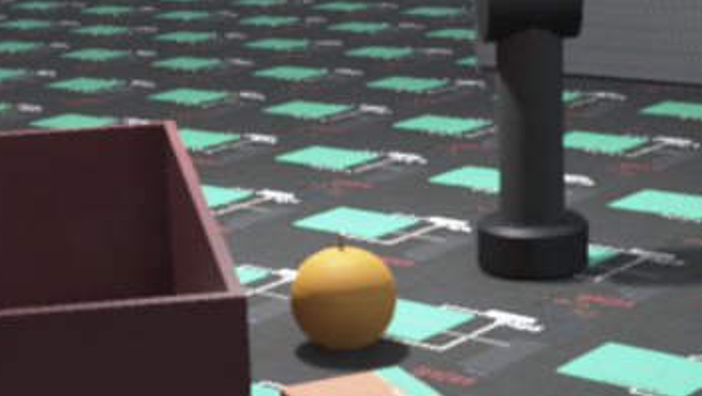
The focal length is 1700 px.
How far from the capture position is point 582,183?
4.580 ft

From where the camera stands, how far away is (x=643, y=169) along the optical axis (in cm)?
143.7

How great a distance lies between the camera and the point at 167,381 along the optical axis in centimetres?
70.3

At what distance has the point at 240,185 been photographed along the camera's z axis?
4.703 ft

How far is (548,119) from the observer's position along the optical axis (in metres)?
1.117

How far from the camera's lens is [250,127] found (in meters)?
1.678

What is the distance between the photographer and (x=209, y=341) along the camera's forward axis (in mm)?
702
